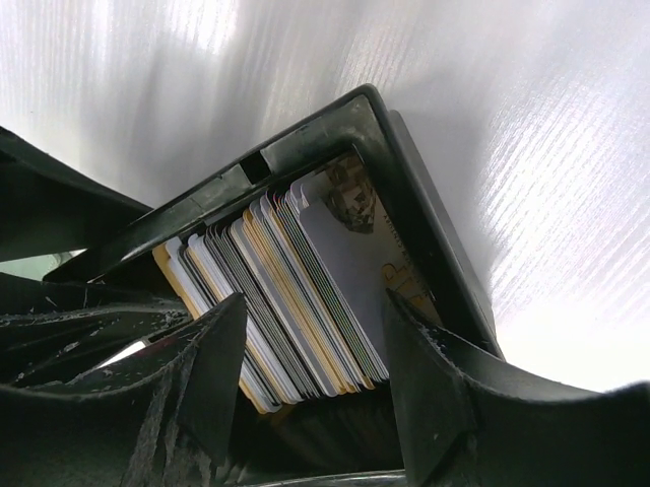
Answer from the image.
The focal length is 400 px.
Seen from the camera, pixel (210, 432) lies at a depth of 9.9 centimeters.
Checking pixel (134, 464) against pixel (79, 203), the farther from the camera turns out to be pixel (79, 203).
The z-distance from the camera to pixel (345, 405) is 16.4 centimeters.
Of pixel (255, 330) and pixel (508, 57), the one in front from the camera's view is pixel (508, 57).
The distance of pixel (255, 330) from pixel (210, 432) is about 6.8 centimeters.
Relative to the camera, pixel (566, 283) sits at a depth of 16.7 centimeters.
The estimated distance from pixel (79, 203) to pixel (508, 57) is 18.3 centimeters.
From pixel (345, 405) to pixel (134, 464) it is 11.4 centimeters.
